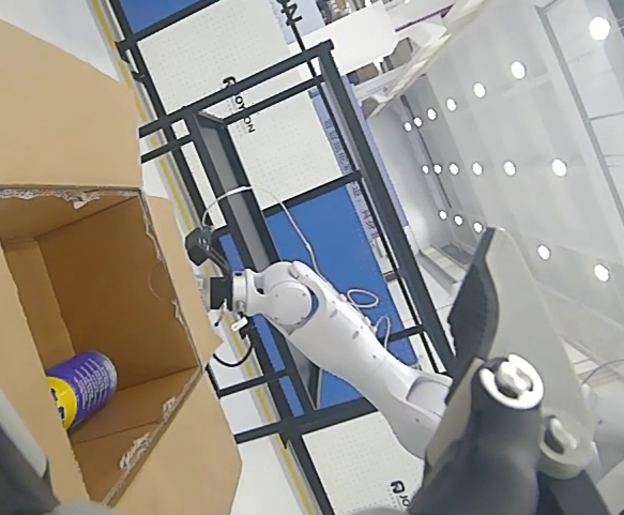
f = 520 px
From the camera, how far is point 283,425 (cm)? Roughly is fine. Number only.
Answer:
129
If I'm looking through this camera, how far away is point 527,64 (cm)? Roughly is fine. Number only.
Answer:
553
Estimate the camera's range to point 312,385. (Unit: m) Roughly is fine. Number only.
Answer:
1.31
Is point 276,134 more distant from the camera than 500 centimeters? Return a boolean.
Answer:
False
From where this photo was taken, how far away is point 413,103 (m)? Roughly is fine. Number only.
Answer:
6.44
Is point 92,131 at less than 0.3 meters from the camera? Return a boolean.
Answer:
False
